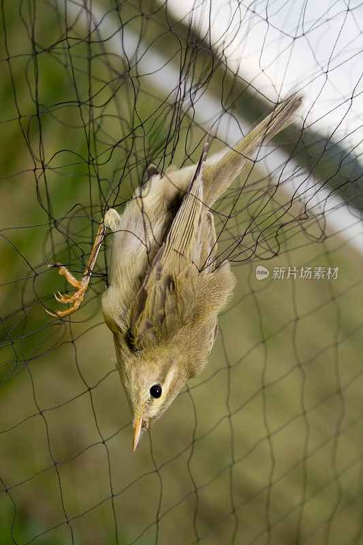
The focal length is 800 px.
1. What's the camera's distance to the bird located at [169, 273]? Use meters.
0.225
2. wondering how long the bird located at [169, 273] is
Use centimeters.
11.3
